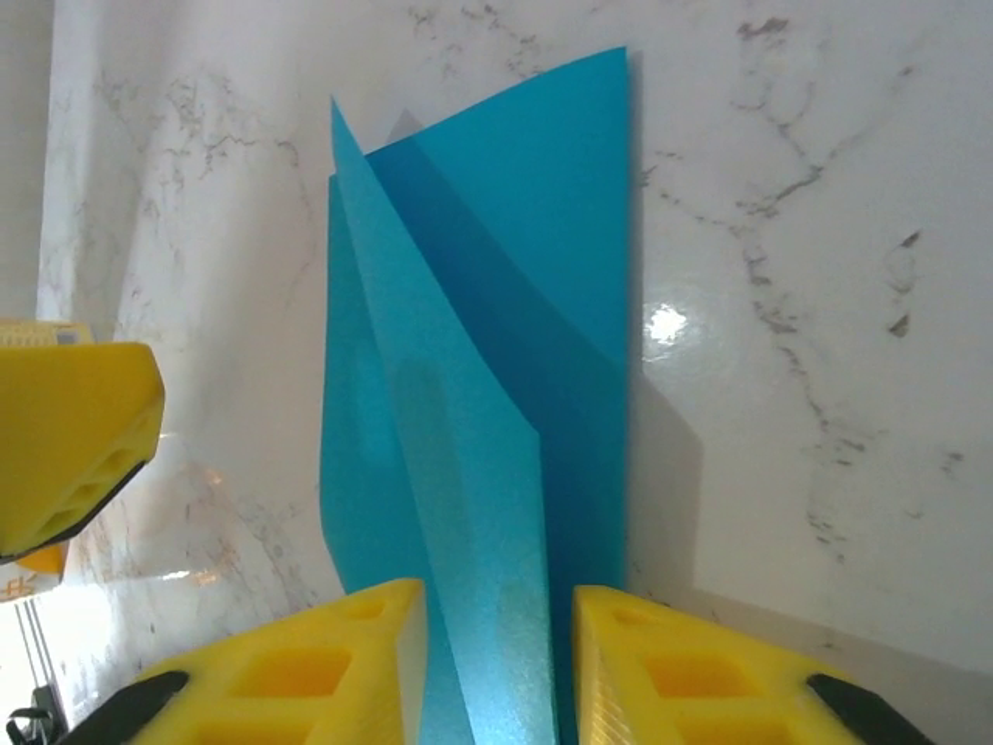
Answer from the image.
In the gripper's frame, the paper at (x=477, y=373) sits relative to its pointing line, up or down, at 2.8 centimetres up.
For the fingertips to be even with the paper at (x=477, y=373), the arm must advance 2.7 centimetres.
To line the gripper up with the paper at (x=477, y=373), it needs to move 0.4 centimetres left.
